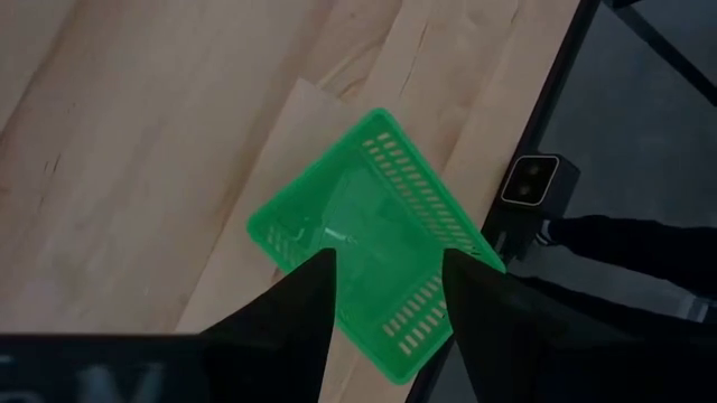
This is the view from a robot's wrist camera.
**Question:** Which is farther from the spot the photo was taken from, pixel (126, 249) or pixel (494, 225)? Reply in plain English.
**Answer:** Of pixel (126, 249) and pixel (494, 225), the one with the larger depth is pixel (494, 225).

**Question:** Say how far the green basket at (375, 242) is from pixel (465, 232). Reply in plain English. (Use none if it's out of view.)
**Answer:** The distance from the green basket at (375, 242) to pixel (465, 232) is 2.8 inches.

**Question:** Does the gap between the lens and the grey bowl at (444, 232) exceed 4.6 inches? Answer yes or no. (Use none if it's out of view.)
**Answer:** none

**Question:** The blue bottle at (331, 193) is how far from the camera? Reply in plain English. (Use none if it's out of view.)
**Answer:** none

